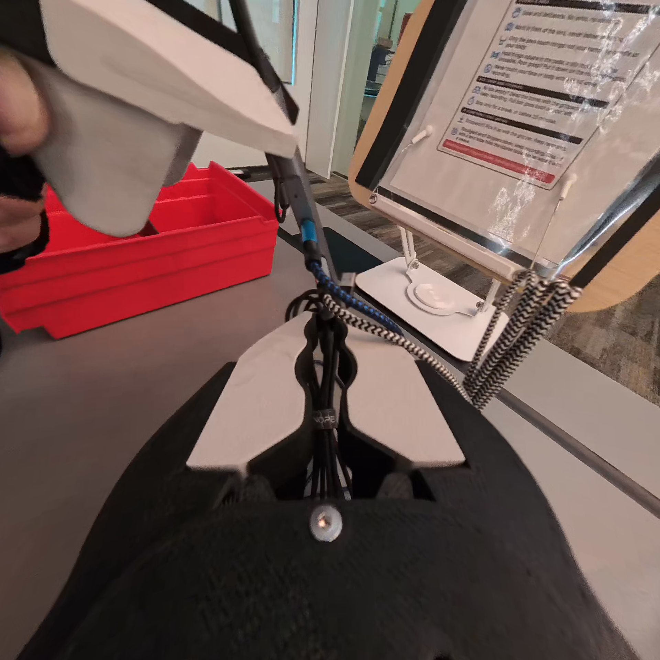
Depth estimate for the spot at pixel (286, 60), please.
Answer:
About 104.0 inches from the camera.
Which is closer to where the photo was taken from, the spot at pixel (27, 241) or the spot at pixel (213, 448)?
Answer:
Closer: the spot at pixel (213, 448)
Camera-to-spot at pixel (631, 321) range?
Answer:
The depth is 75.5 inches.
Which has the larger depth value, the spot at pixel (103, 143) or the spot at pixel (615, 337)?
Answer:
That's the spot at pixel (615, 337).
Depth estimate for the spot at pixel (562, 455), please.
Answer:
Around 11.5 inches.
